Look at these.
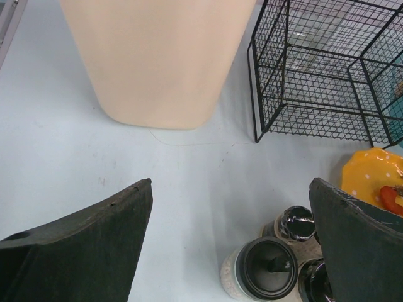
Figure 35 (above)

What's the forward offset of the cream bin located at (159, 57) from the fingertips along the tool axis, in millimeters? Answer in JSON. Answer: {"answer_mm": 182}
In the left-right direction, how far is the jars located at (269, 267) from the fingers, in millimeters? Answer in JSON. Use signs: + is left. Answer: {"left_mm": -38}
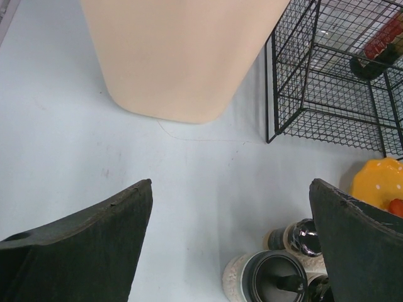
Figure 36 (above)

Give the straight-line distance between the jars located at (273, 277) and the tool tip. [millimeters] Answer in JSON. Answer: {"answer_mm": 154}
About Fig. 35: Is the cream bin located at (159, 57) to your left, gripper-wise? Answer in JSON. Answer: {"answer": true}
